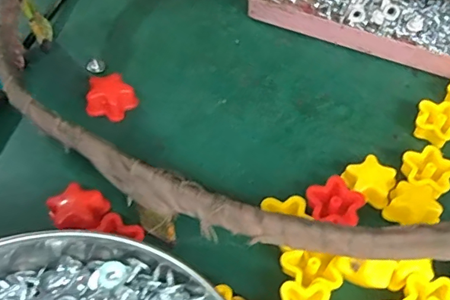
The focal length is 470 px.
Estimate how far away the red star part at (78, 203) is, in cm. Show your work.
Edges: (46, 206), (111, 206)
Physical size ≈ 2.9 cm
Apparent size = 111 − 46 = 65 px
Depth = focal length × physical size / apparent size = 470 × 2.9 / 65 = 21.0 cm
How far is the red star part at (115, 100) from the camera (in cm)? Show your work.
Edges: (85, 98), (138, 98)
Physical size ≈ 2.8 cm
Apparent size = 138 − 85 = 53 px
Depth = focal length × physical size / apparent size = 470 × 2.8 / 53 = 24.8 cm
